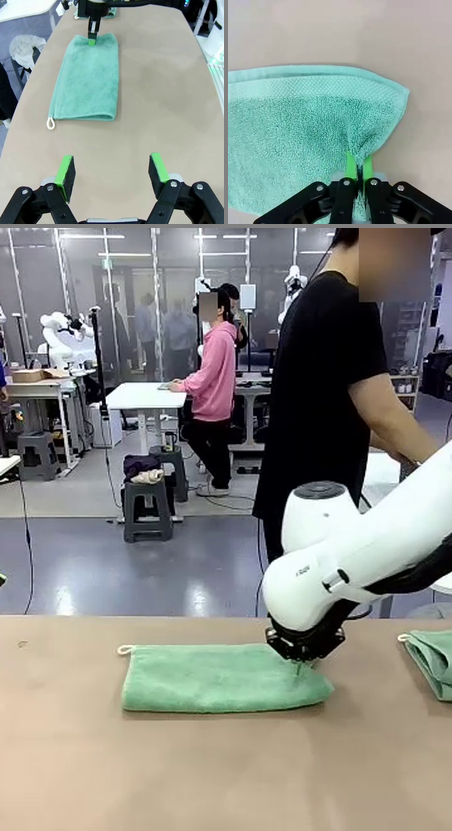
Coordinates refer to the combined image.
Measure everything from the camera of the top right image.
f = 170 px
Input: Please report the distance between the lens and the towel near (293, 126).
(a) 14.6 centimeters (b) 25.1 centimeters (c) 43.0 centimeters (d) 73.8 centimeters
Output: (a) 14.6 centimeters
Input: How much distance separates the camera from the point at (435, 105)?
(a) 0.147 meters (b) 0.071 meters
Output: (a) 0.147 meters
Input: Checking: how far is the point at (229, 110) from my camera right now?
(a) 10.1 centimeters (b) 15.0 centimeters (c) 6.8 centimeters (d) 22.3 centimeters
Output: (b) 15.0 centimeters
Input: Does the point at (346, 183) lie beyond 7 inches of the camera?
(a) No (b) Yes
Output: (a) No
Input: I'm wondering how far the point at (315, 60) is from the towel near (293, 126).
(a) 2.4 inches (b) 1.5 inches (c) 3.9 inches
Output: (a) 2.4 inches
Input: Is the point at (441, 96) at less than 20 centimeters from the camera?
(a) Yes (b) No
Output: (a) Yes
